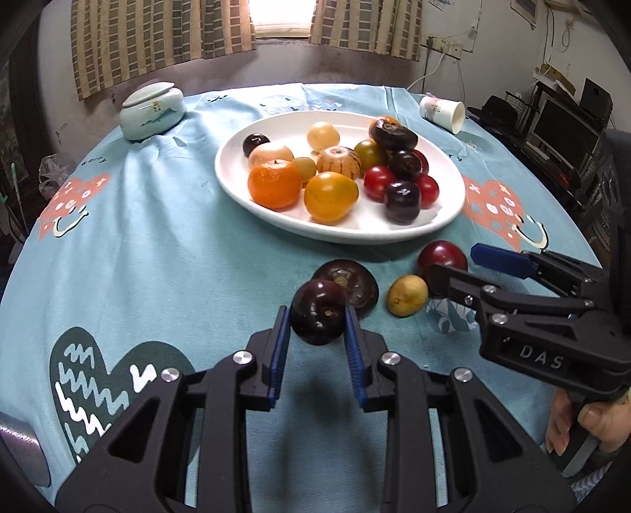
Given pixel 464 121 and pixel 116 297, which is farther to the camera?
pixel 464 121

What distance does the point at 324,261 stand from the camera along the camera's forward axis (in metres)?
0.177

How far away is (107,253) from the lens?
16.5 cm

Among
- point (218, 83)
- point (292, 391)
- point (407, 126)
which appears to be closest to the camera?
point (292, 391)

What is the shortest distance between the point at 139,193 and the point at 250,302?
0.196 meters

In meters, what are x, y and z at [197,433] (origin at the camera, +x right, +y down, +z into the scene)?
(-0.063, 0.098, 0.090)

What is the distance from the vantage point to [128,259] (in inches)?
6.48

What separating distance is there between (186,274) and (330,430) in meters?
0.144

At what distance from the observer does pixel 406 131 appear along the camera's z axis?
195 millimetres

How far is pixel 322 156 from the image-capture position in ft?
0.687

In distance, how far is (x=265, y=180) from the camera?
17.8 cm

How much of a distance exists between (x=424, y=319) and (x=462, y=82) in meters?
1.362

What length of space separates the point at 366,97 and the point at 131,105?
48.6 centimetres

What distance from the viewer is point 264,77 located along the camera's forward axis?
0.829 metres

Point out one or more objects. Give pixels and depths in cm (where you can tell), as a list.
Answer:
- small yellow fruit (406, 295): 14.3 cm
- lidded ceramic jar (152, 111): 29.2 cm
- dark plum (316, 306): 10.8 cm
- white plate (245, 186)
- paper cup (442, 111): 37.0 cm

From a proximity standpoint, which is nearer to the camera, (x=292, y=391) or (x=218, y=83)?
(x=292, y=391)

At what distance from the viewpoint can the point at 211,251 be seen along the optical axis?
0.580 feet

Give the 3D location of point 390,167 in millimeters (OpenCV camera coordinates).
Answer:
(66, -72, 197)
